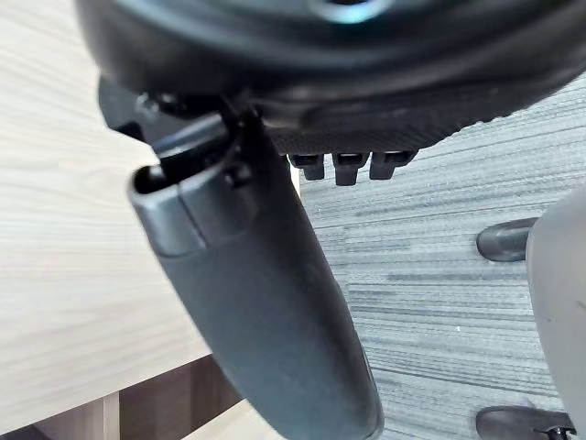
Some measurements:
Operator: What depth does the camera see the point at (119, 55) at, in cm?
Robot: approximately 4.5 cm
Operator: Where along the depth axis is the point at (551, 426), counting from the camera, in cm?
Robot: approximately 42.6 cm
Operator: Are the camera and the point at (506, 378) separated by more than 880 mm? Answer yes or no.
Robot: no
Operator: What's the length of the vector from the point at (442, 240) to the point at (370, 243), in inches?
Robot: approximately 5.8 in
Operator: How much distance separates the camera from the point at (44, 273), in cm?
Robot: approximately 25.2 cm
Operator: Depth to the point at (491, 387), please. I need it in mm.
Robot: approximately 500 mm
